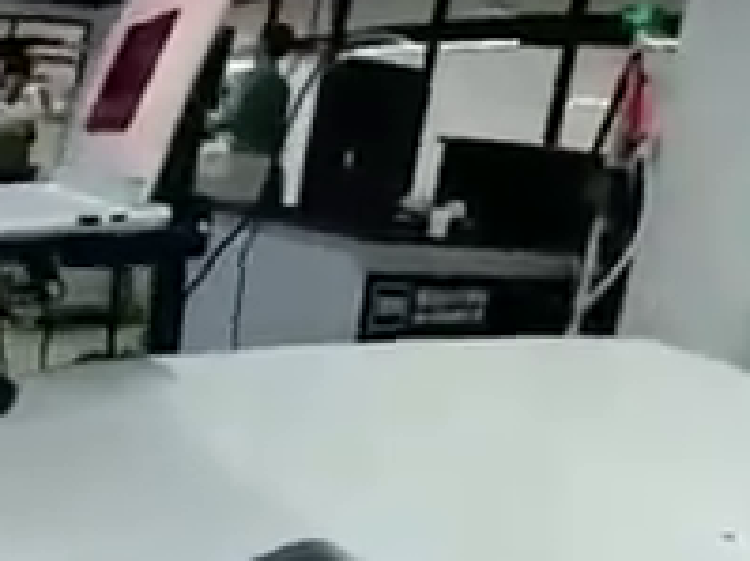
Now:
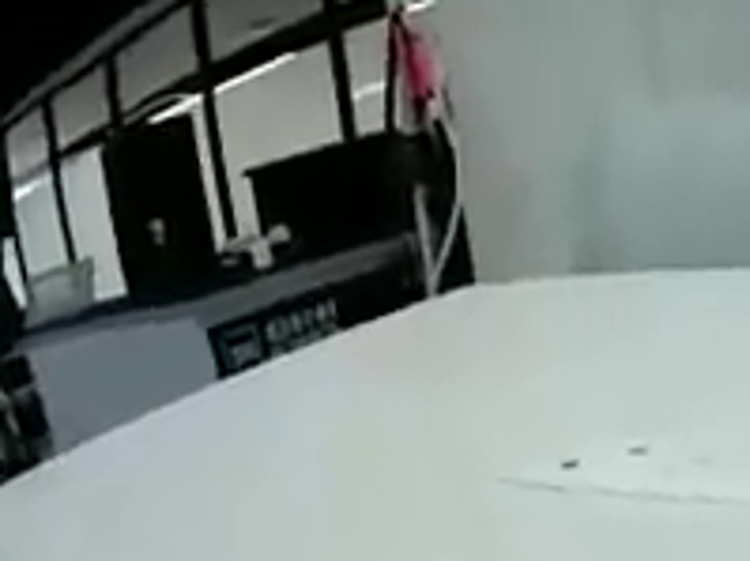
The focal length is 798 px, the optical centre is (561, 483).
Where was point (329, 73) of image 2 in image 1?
[552, 78]
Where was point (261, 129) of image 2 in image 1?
[469, 104]
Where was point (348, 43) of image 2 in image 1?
[579, 56]
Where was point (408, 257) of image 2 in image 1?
[567, 279]
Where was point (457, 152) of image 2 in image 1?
[648, 200]
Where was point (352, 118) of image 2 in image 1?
[557, 127]
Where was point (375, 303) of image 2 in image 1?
[522, 307]
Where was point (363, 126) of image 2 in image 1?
[565, 139]
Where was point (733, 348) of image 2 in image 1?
out of view
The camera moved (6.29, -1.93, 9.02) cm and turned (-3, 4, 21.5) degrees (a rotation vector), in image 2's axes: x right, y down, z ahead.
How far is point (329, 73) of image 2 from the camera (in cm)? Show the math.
In image 1: (552, 78)
Lens distortion: too large to triangulate
Depth: about 338.5 cm
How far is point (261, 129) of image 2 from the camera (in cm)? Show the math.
In image 1: (469, 104)
Lens distortion: too large to triangulate
Depth: about 368.0 cm
